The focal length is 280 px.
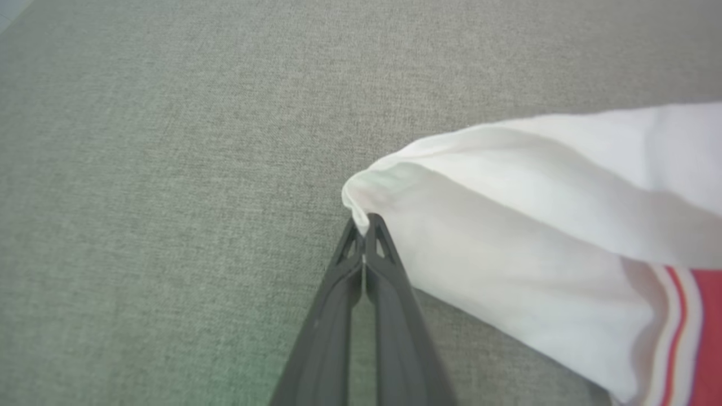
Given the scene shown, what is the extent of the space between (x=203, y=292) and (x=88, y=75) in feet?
0.50

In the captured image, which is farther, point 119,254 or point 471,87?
point 471,87

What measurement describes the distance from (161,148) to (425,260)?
13.0 centimetres

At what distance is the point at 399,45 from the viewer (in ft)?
0.50

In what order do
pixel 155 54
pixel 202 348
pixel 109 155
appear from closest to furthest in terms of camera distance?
pixel 202 348
pixel 109 155
pixel 155 54

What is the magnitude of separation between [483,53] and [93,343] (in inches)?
8.90

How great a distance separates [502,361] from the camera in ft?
0.32

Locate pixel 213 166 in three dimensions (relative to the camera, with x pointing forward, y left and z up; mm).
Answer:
(121, 66, 22)

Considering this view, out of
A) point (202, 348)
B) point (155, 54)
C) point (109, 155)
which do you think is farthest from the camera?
point (155, 54)

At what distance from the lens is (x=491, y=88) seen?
139mm

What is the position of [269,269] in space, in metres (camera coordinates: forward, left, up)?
(0.106, 0.036, -0.021)

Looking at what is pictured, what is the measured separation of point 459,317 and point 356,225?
5.3cm

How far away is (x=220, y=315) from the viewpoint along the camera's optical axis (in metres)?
0.10

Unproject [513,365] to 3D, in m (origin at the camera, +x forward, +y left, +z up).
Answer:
(0.096, -0.054, -0.054)

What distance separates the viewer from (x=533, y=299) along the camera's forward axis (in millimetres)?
102

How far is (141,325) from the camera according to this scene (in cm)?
10.0

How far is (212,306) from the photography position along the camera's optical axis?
101 mm

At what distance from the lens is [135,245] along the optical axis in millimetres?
109

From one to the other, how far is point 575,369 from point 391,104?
13.3 cm

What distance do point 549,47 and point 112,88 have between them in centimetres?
24.8

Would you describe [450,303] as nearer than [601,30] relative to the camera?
Yes

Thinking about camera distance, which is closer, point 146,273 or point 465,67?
point 146,273

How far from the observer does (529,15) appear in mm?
170
